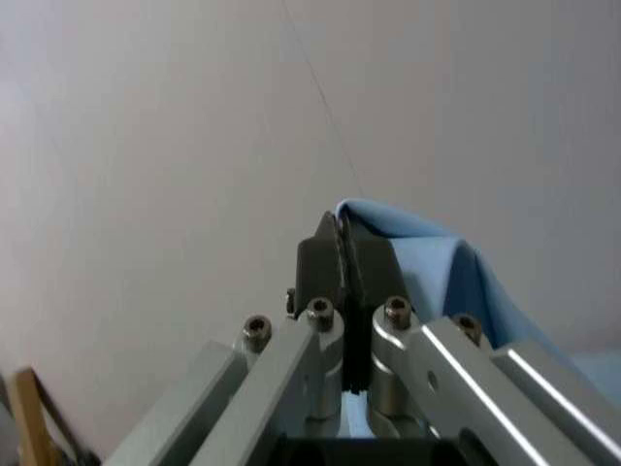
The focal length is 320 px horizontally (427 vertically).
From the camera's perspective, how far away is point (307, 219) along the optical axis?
625 mm

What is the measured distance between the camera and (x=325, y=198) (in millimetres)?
606
